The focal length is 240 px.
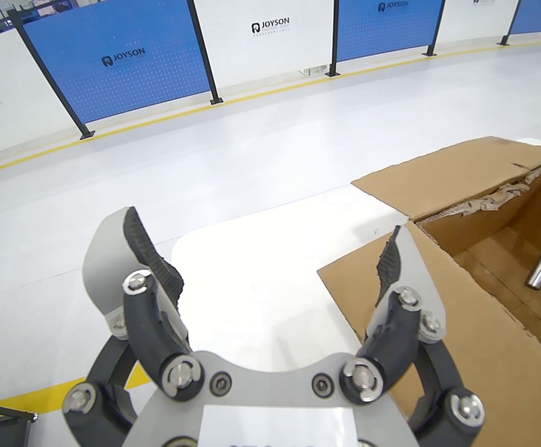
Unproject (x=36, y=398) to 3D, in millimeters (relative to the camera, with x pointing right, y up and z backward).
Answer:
(-961, -719, -905)

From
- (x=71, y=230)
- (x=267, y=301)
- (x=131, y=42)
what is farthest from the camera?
(x=131, y=42)

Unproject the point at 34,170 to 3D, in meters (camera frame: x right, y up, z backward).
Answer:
(-2.134, 0.477, -2.041)

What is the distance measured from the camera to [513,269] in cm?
37.8

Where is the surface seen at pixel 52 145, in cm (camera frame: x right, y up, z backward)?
(-222.0, 79.1, -231.2)

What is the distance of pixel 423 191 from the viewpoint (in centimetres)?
29.4

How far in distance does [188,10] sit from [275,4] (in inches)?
32.44

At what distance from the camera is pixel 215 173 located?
5.627 ft

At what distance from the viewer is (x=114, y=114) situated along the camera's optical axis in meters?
2.360

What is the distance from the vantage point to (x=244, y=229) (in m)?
0.494

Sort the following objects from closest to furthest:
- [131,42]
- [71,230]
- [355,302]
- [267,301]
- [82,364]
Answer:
1. [355,302]
2. [267,301]
3. [82,364]
4. [71,230]
5. [131,42]

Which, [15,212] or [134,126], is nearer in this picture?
[15,212]

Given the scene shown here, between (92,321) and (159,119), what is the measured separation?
204.9cm

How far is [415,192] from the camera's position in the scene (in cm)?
29.4

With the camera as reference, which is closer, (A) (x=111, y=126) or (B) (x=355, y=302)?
(B) (x=355, y=302)

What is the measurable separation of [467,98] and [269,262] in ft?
9.230

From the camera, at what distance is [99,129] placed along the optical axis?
2.432 m

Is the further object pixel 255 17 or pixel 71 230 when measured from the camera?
pixel 255 17

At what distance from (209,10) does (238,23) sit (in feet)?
0.946

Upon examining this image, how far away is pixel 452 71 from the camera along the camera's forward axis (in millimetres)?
2592

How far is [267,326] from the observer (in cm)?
36.6

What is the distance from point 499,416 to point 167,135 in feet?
8.166

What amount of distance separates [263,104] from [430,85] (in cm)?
174.5
